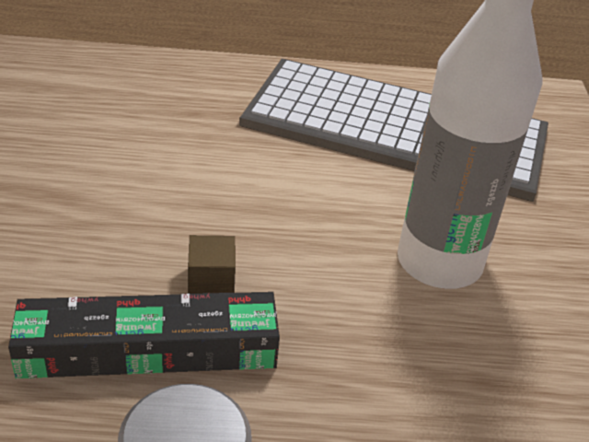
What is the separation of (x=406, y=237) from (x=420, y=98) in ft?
0.803

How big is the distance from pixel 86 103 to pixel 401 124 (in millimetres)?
327

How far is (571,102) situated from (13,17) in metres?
1.994

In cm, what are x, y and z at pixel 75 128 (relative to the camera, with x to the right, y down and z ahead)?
(-21.8, -9.2, 82.7)

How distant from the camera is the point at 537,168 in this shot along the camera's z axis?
81.2cm

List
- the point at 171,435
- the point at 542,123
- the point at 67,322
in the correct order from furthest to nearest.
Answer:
1. the point at 542,123
2. the point at 67,322
3. the point at 171,435

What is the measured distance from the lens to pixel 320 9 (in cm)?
268.4

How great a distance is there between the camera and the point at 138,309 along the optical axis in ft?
1.978

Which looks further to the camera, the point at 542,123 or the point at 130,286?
the point at 542,123

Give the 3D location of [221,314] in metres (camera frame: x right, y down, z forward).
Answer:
(-0.053, 0.068, 0.606)

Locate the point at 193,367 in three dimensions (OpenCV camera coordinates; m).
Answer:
(-0.074, 0.107, 0.606)

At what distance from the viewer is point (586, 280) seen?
0.717m

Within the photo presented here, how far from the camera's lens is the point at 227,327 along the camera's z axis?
0.597 m

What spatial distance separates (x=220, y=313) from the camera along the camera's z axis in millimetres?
606

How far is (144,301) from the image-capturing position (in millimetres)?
610

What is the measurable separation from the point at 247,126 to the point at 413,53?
69.42 inches

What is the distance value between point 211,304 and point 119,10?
2.141m

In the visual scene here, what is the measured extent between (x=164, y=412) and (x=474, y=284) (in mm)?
297

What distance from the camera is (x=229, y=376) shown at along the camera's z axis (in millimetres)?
609

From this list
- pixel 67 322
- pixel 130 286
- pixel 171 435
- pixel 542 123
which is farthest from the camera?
pixel 542 123

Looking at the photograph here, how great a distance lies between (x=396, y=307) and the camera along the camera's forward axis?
675 mm

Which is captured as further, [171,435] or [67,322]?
[67,322]
